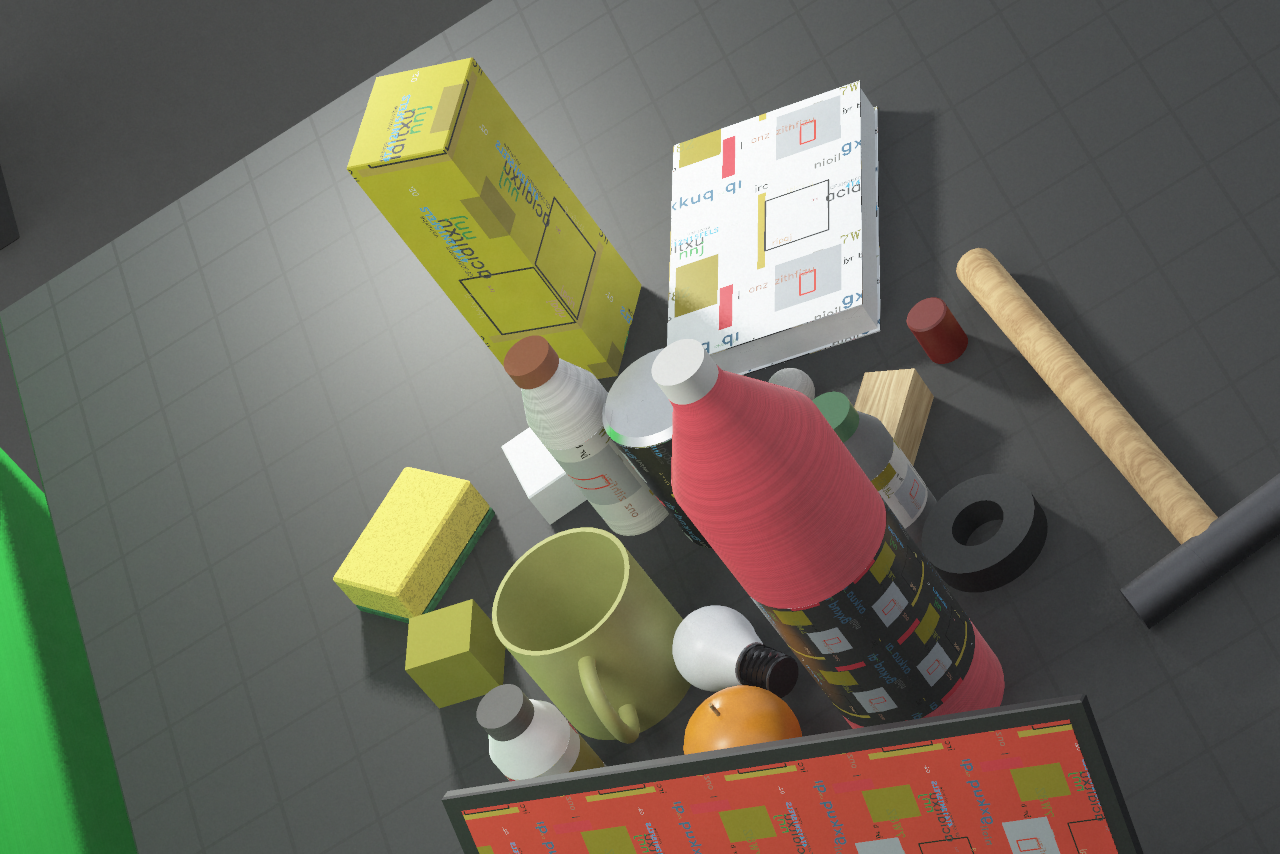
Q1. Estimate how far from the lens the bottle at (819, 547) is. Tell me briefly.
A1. I'd estimate 6.9 feet.

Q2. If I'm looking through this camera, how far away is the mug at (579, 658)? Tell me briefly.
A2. Looks like 7.6 feet.

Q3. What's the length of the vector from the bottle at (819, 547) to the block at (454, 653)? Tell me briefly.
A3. ~1.2 feet

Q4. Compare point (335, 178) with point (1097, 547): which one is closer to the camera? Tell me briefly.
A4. Point (1097, 547) sits closer.

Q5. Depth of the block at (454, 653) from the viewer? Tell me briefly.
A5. Estimated at 7.9 feet.

